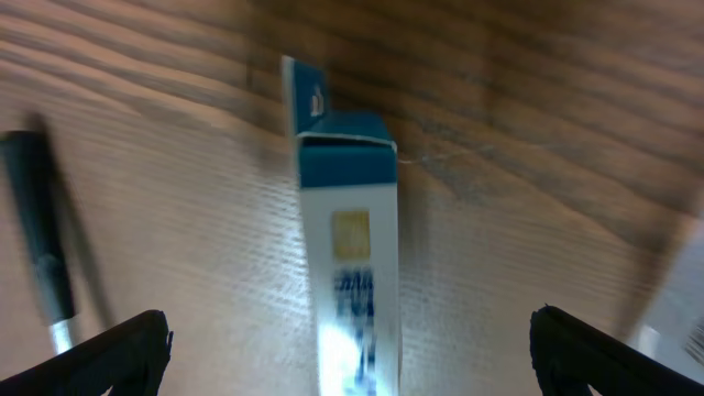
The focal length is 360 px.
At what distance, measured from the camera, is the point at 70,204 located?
0.531 ft

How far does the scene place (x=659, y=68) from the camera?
0.131 m

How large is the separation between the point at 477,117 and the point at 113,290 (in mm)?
188

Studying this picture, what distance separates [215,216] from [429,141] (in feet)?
0.325

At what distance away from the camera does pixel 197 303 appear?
17.5 centimetres

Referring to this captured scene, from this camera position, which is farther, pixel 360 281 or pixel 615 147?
pixel 615 147

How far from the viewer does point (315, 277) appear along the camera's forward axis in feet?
0.253

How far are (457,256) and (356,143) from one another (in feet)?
0.351

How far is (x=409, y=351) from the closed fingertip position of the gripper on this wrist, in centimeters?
9.5

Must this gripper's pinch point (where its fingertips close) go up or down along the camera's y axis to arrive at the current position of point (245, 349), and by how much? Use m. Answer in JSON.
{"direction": "down", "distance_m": 0.043}

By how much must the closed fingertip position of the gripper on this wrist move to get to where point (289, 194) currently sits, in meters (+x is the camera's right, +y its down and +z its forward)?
(-0.027, -0.036, 0.059)

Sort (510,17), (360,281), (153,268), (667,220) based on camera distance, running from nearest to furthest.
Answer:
(360,281) → (510,17) → (667,220) → (153,268)

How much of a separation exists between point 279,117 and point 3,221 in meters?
0.144

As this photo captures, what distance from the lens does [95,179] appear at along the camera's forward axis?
6.19 inches

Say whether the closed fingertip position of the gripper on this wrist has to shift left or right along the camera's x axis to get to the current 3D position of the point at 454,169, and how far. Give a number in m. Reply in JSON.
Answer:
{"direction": "right", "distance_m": 0.042}

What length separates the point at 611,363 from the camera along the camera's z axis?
0.217 ft

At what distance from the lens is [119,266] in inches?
6.72

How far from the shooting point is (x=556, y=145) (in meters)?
0.142

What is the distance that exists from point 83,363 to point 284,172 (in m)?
0.097

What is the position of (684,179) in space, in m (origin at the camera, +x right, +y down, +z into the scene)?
(0.133, -0.008, 0.143)

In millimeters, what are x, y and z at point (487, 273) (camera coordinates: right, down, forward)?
(60, 34, 161)

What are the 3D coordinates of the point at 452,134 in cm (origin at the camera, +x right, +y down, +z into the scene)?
(3.9, -2.6, 14.3)

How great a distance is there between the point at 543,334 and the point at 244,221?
122 mm

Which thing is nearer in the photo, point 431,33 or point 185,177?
point 431,33

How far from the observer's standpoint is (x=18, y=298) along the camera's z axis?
0.590 ft

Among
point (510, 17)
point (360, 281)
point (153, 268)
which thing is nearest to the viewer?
point (360, 281)
